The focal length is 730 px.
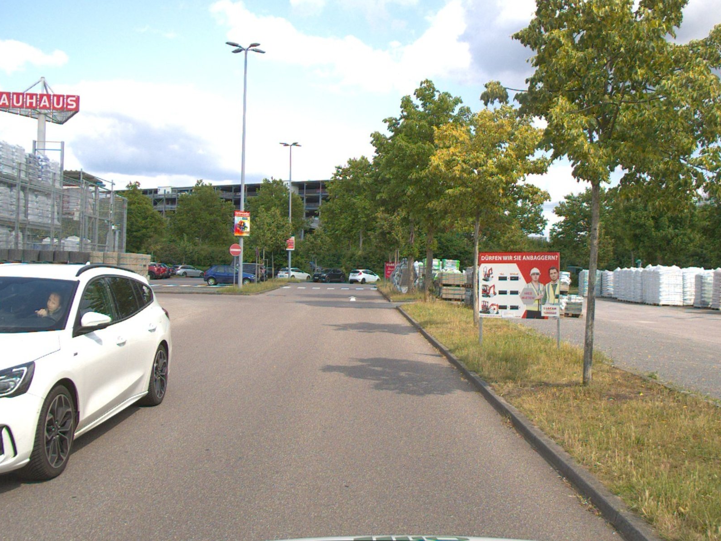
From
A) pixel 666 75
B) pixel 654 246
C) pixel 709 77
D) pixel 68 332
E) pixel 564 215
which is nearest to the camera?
pixel 68 332

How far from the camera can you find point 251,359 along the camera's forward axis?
11910 mm

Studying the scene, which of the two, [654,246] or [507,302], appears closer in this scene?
[507,302]

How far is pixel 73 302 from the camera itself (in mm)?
6869

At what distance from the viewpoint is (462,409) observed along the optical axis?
25.8 ft

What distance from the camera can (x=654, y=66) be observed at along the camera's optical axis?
8.10m

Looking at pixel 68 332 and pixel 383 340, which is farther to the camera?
pixel 383 340

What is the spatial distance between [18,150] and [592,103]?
20428mm

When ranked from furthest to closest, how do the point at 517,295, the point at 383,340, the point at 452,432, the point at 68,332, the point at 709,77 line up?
the point at 383,340 → the point at 517,295 → the point at 709,77 → the point at 452,432 → the point at 68,332

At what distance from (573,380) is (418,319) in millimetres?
11447

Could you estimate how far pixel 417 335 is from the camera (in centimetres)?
1665

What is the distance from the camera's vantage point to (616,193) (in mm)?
7616

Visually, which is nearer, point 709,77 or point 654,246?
point 709,77

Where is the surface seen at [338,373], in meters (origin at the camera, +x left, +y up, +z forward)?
(0.31, -1.40, 10.36)

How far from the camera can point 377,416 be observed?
24.6 feet

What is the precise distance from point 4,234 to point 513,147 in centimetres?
1609

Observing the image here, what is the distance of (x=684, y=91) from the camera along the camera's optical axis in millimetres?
7594

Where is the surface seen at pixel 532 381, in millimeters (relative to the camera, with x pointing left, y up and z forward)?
(-2145, -1314, 9026)

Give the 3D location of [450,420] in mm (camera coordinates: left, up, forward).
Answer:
(-914, -1448, 7375)

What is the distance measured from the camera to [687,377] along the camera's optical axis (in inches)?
394

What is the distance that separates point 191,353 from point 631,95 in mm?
8255

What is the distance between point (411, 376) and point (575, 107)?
4295 millimetres

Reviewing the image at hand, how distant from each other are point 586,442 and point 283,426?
109 inches
